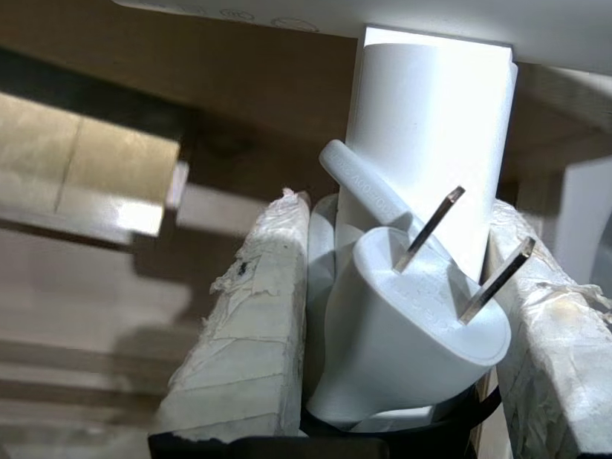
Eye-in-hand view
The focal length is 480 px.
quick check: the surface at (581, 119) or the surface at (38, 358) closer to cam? surface at (581, 119)
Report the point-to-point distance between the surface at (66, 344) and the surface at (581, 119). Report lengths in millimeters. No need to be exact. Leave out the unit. 695
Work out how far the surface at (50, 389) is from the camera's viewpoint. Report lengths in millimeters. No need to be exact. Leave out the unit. 575
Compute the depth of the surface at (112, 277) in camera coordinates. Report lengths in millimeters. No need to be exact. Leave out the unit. 720
